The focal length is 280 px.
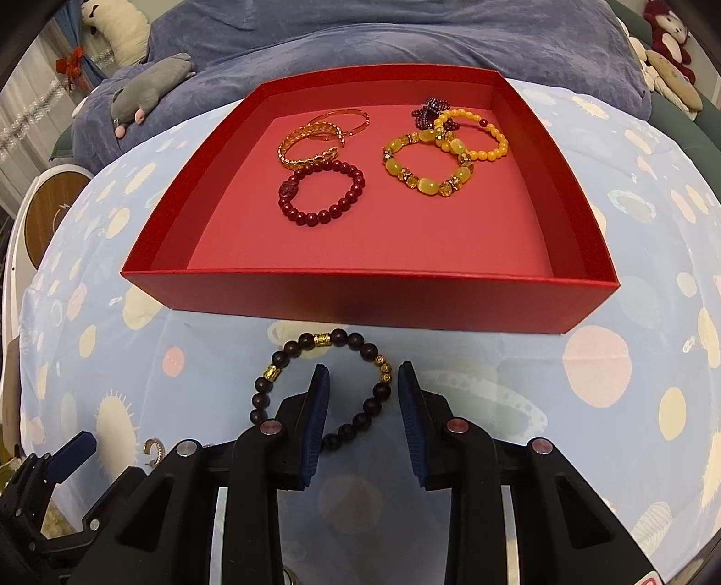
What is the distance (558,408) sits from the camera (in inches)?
4.04

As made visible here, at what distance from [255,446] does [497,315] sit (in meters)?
0.102

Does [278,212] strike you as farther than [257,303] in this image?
Yes

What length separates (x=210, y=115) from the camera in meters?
0.341

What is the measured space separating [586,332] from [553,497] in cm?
10.7

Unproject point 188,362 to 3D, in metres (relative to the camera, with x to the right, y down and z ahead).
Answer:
(-0.102, 0.041, 0.143)

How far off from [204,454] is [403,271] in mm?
85

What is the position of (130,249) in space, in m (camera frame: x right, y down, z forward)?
(-0.227, -0.045, 0.211)

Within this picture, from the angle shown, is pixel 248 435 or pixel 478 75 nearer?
pixel 248 435

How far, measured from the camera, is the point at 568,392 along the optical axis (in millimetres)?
105

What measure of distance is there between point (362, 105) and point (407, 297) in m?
0.243

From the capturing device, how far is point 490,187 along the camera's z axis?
0.561 ft

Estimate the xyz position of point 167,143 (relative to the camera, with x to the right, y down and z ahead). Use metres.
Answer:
(-0.307, -0.241, 0.330)

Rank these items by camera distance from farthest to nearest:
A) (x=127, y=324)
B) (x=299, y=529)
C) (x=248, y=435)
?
(x=127, y=324) > (x=299, y=529) > (x=248, y=435)

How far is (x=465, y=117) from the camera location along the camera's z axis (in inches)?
7.91

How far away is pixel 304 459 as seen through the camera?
0.069 metres

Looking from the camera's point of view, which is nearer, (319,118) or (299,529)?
(299,529)

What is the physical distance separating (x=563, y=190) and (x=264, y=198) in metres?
0.197

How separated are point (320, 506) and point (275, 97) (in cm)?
34.6

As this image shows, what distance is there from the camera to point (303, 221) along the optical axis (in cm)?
17.4

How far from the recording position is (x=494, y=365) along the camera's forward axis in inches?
4.69

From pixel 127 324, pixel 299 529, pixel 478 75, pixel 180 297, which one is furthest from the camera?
pixel 478 75

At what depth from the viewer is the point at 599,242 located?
8.6 cm
